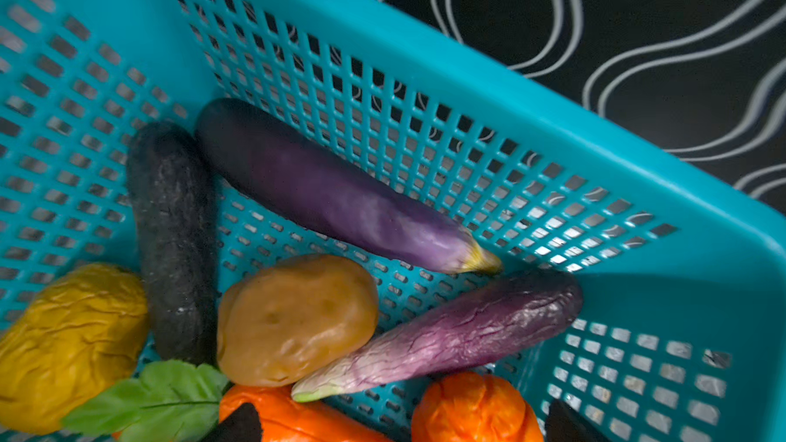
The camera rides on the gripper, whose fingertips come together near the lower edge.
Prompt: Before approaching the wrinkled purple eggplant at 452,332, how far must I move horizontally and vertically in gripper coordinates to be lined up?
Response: 2.9 cm right, 2.5 cm down

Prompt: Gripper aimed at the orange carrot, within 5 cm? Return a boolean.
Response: False

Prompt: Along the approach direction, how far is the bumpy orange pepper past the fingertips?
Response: 2.7 cm

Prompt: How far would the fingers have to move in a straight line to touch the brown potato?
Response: 7.4 cm

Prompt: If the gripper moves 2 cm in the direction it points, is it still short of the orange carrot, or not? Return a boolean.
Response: True

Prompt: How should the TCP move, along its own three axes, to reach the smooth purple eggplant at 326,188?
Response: 4.2 cm left, 4.4 cm up, 10.0 cm forward

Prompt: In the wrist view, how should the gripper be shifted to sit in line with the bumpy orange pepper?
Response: 3.6 cm right, 4.6 cm down

